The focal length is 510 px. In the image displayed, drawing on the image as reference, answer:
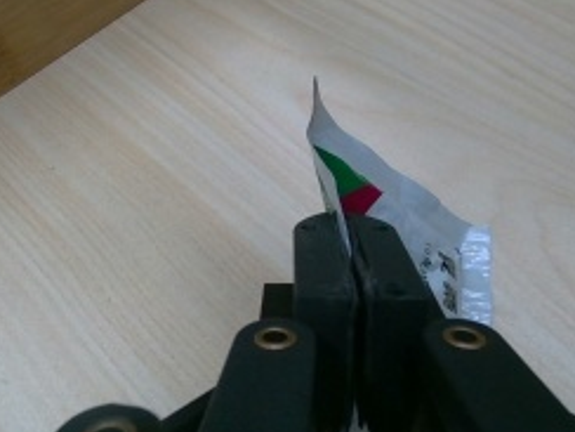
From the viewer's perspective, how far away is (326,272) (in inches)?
3.35

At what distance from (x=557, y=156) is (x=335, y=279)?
0.121 m

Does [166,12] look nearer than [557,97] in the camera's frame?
No

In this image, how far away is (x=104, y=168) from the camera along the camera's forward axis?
17.4cm

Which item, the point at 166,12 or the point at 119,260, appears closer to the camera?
the point at 119,260

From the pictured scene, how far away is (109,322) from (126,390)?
20 millimetres

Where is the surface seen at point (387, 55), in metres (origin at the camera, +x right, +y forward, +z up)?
(0.038, 0.193, 0.061)

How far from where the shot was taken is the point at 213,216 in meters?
0.162

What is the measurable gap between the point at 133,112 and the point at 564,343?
6.17 inches

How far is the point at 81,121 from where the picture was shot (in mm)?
184

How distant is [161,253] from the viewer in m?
0.157

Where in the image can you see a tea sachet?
[394,220]

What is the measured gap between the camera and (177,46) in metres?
0.201

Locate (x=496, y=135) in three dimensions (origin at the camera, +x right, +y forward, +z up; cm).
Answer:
(7.1, 17.2, 2.7)

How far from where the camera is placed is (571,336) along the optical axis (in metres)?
0.138

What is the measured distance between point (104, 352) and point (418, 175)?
10.9cm

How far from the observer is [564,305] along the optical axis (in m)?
0.142

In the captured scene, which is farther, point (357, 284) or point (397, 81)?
point (397, 81)
